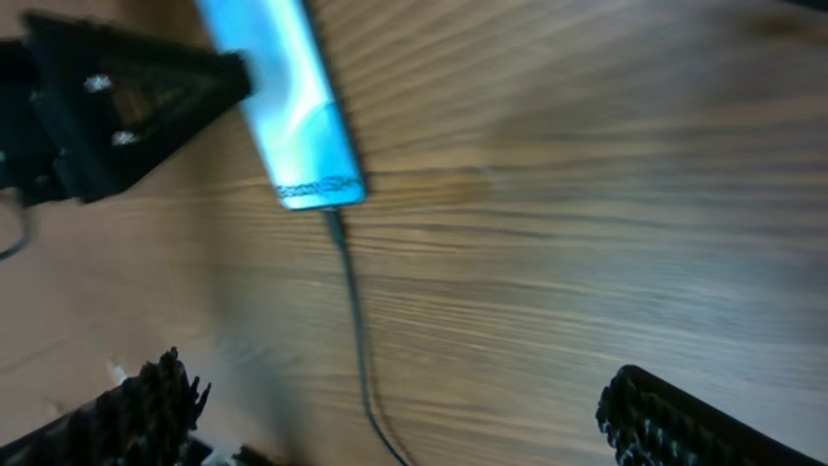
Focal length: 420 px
[request] need to line the fingers up with the phone, which way, left or right?
[reply] To reach the phone, the hand has to go left.
[request] gripper pushed 3 in where it points... still short of the phone? Reply YES or NO.
[reply] YES
[request] you need to point at the phone - up or down in your camera picture?
[reply] As shown by the wrist cam, the gripper reaches the phone in aim by moving up.
